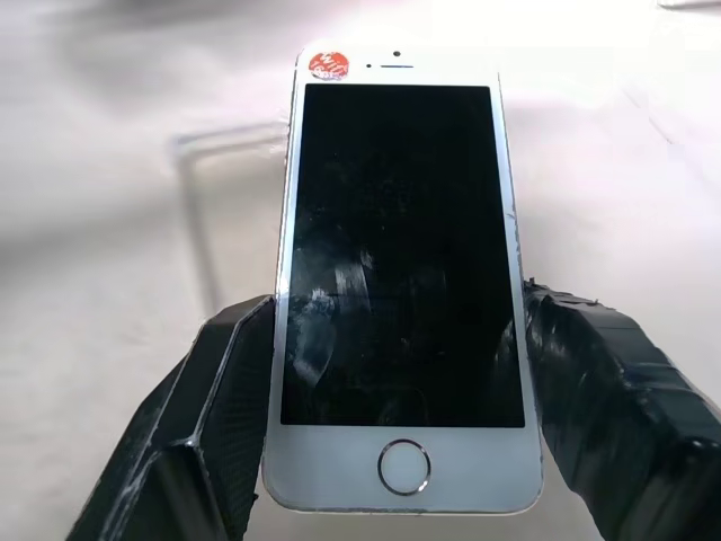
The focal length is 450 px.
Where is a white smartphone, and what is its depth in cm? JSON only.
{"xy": [399, 414], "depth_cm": 8.6}
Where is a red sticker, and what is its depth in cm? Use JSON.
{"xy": [329, 67], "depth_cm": 12.1}
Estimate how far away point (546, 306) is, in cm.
8.5
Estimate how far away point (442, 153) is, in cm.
11.0
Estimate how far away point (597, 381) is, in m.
0.07
